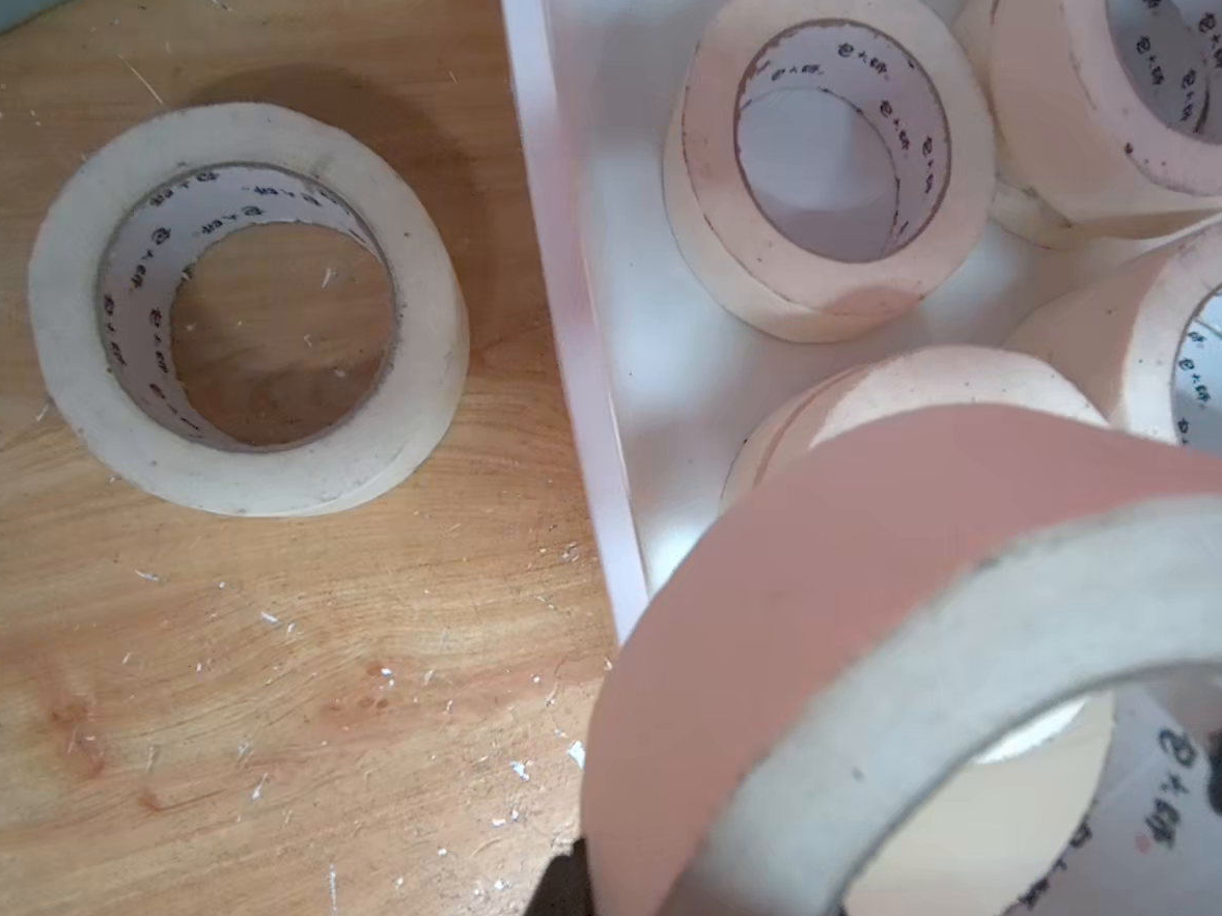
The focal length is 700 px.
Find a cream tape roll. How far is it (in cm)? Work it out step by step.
Pixel: (209, 171)
Endpoints: (213, 106), (281, 515)
Apparent size = √((281 - 213)² + (515 - 106)²) = 415 px
Physical size ≈ 11.4 cm
Depth = focal length · physical size / apparent size = 700 · 11.4 / 415 = 19.2 cm
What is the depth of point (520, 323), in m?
0.255
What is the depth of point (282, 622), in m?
0.236
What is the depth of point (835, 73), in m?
0.268
